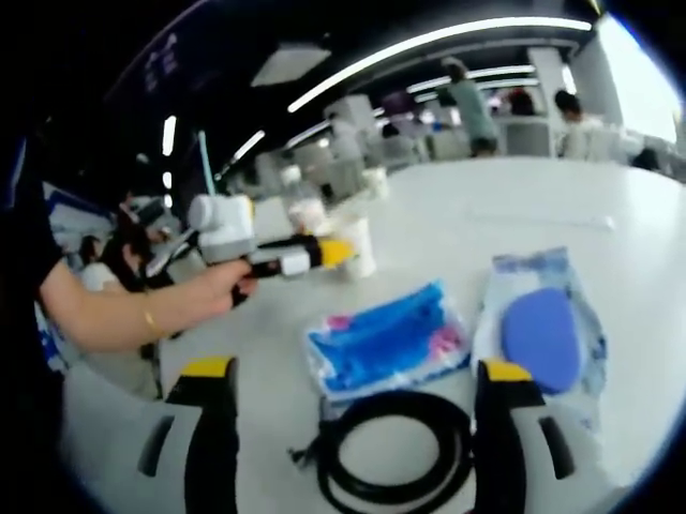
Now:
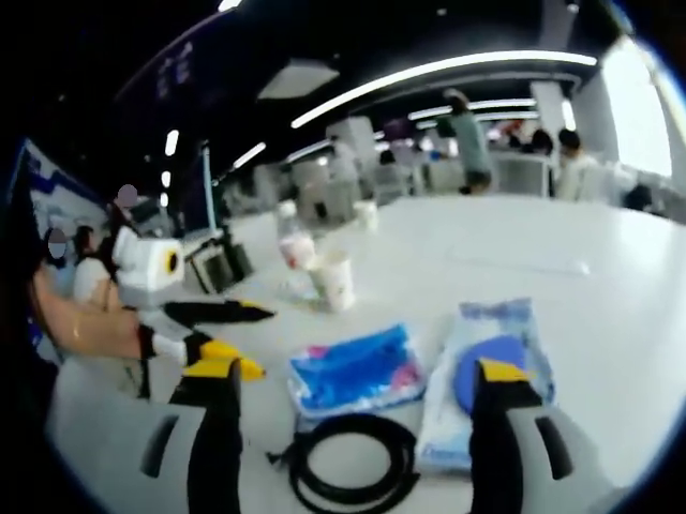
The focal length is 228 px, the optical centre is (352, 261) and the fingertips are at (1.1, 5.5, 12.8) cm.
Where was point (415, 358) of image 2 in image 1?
[454, 319]
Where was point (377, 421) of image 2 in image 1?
[418, 398]
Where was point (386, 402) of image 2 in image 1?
[426, 374]
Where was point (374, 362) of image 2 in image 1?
[407, 328]
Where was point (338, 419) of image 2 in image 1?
[370, 400]
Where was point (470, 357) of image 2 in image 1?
[514, 313]
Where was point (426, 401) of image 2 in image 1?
[472, 368]
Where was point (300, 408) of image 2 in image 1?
[325, 391]
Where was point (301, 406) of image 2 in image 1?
[326, 388]
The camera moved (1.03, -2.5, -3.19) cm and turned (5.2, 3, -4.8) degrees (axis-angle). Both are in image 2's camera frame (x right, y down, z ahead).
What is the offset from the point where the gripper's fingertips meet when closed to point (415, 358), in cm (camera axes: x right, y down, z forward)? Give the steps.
Same point in image 1: (454, 319)
Lens distortion: too large to triangulate
Depth ≈ 22.3 cm
Right of the camera ≈ 6.8 cm
Down from the camera ≈ 10.5 cm
From the fingertips = (right, down, depth) − fingertips = (6.8, 10.5, 22.3) − (1.1, 5.5, 12.8) = (5.7, 5.0, 9.5) cm
Between the fingers? no
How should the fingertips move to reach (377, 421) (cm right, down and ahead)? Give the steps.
Same point in image 1: (418, 398)
Lens distortion: too large to triangulate
Depth ≈ 16.4 cm
Right of the camera ≈ 2.3 cm
Down from the camera ≈ 14.1 cm
From the fingertips = (right, down, depth) − fingertips = (2.3, 14.1, 16.4) − (1.1, 5.5, 12.8) = (1.2, 8.6, 3.6) cm
Between the fingers? no
